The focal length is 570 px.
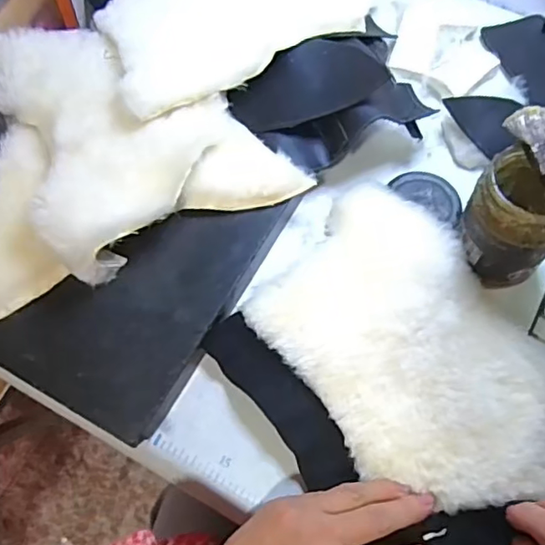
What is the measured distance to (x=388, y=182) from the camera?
463 mm

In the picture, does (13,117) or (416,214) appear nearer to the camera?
(416,214)

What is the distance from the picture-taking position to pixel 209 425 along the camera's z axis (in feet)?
1.297

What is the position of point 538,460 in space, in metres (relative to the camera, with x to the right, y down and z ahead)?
(0.170, 0.120, 0.355)

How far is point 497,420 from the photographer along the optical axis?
1.196ft

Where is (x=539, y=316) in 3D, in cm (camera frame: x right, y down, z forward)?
(19.9, 3.3, 41.7)

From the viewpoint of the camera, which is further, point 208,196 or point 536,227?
point 208,196

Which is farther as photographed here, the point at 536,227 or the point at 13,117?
the point at 13,117

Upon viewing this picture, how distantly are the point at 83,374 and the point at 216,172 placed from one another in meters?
0.172

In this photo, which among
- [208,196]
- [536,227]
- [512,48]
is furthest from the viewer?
[512,48]

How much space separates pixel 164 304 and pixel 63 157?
0.130 meters

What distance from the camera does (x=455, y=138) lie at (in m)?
0.482

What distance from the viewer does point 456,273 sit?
40.3 cm

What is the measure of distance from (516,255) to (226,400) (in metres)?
0.222

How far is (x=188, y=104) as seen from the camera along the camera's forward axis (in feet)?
1.448

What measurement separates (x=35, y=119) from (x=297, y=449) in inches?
12.58

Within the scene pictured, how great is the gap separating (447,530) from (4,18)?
1.694 feet

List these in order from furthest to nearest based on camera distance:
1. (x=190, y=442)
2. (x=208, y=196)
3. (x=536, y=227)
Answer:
(x=208, y=196) → (x=190, y=442) → (x=536, y=227)

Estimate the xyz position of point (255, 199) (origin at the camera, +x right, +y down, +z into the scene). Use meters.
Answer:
(-0.012, -0.054, 0.433)

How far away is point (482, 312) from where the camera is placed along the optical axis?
400 mm

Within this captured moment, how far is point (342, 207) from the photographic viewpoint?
1.459 ft

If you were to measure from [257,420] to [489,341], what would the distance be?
0.553 ft

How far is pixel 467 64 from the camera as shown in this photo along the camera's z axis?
51.5 cm
